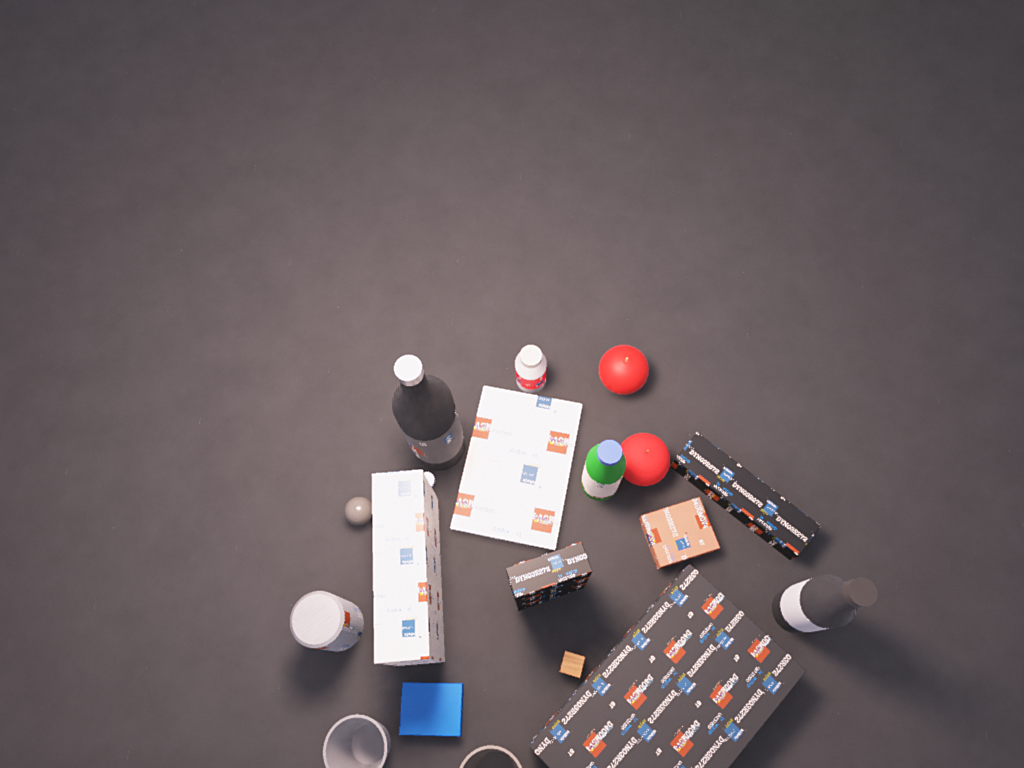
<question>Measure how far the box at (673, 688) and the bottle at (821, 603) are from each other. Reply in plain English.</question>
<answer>approx 20.9 cm</answer>
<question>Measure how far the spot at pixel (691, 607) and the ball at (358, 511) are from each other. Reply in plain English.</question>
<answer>approx 45.8 cm</answer>
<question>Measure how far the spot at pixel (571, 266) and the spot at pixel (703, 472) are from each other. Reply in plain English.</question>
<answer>approx 38.9 cm</answer>
